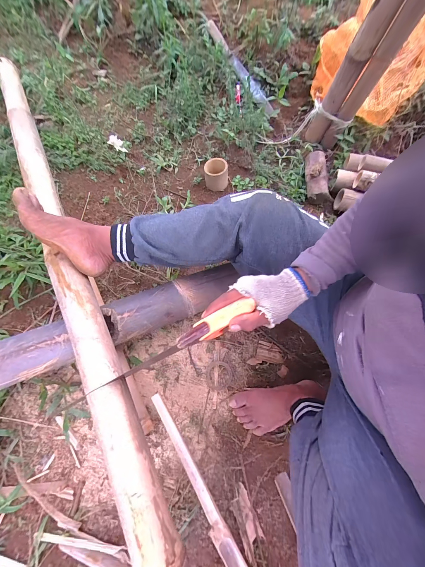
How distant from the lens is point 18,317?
25.37 inches

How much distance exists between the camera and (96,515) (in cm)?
49.3

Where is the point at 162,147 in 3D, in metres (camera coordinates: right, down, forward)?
(-0.189, -0.517, 0.874)

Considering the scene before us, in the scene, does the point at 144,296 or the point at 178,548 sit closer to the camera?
the point at 178,548

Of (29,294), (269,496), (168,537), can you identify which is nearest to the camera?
(168,537)

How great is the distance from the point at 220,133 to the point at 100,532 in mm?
1187

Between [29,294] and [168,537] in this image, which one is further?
[29,294]

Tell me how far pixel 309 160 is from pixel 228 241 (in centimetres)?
57.7

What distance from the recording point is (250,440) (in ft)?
1.817

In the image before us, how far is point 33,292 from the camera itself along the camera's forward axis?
67.1 cm

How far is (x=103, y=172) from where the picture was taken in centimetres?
81.8

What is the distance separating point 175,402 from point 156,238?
404 mm

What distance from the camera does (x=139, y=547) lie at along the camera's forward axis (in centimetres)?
31.8

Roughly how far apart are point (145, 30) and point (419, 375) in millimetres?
1359

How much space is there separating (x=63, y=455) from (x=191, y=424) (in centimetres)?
30.3

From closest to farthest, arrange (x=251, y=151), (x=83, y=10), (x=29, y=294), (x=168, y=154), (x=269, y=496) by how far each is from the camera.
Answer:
1. (x=269, y=496)
2. (x=29, y=294)
3. (x=251, y=151)
4. (x=168, y=154)
5. (x=83, y=10)

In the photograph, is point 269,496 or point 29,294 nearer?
point 269,496

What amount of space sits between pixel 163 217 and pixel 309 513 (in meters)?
0.537

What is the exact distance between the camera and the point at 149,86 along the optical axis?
92.6cm

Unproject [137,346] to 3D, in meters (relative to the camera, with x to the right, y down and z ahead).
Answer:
(-0.202, 0.169, 0.622)

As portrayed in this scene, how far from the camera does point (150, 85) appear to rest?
929mm

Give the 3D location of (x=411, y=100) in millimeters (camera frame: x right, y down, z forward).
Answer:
(671, -616, 776)

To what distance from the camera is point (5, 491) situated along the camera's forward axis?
500mm
